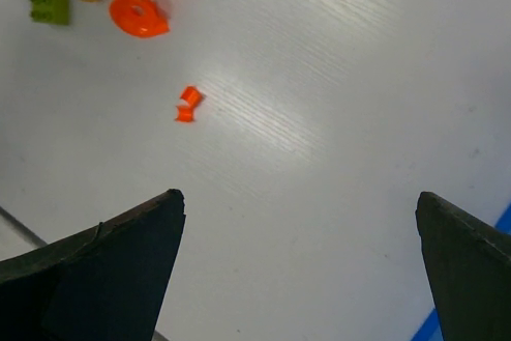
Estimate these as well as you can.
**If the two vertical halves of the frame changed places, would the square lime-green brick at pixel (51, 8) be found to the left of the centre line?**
no

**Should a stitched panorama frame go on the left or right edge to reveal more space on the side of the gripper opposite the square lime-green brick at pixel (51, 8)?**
right

